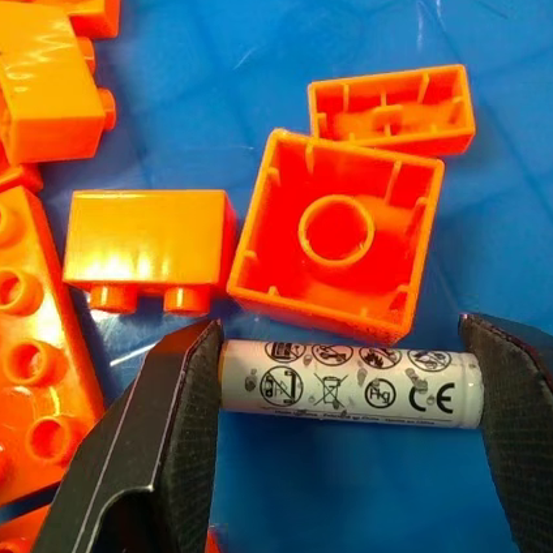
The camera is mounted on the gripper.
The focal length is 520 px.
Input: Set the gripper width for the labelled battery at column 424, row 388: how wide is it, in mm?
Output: Approximately 14 mm
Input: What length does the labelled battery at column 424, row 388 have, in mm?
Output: Approximately 48 mm
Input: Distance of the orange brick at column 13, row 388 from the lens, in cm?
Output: Approximately 10.1 cm
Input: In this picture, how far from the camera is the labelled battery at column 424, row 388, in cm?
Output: Approximately 9.4 cm
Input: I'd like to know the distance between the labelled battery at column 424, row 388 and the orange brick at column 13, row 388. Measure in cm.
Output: Approximately 7.9 cm
